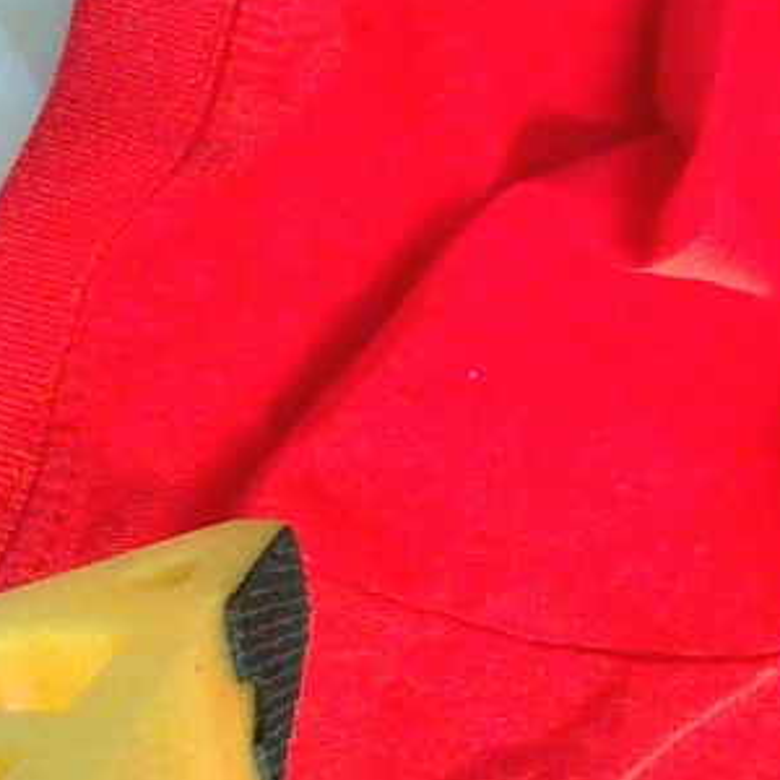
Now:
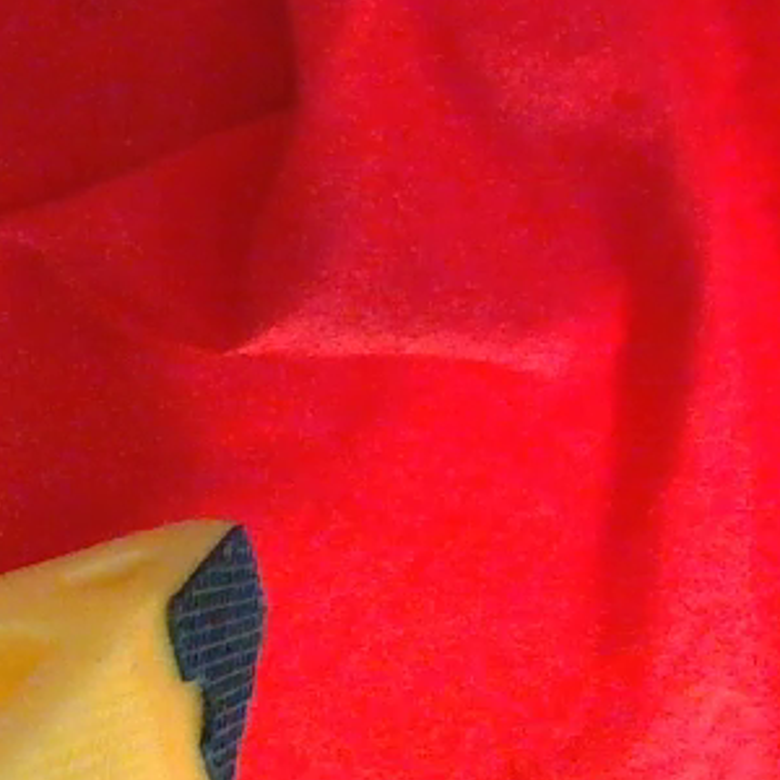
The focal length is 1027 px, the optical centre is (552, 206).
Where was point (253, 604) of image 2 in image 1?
on the gripper
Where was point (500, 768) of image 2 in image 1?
out of view
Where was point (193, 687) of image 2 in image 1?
on the gripper
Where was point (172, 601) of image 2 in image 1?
on the gripper
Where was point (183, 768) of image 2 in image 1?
on the gripper
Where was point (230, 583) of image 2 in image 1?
on the gripper
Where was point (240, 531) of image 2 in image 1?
on the gripper
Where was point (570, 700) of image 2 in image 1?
out of view
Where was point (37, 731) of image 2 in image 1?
on the gripper
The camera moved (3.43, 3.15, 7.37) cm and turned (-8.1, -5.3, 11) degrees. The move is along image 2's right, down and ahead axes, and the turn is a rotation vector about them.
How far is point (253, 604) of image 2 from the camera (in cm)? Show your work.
Same point in image 1: it moves with the camera, so can't triangulate
Estimated depth: about 9.5 cm
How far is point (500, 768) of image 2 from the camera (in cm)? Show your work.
Same point in image 1: out of view, so can't triangulate
Estimated depth: about 12.9 cm
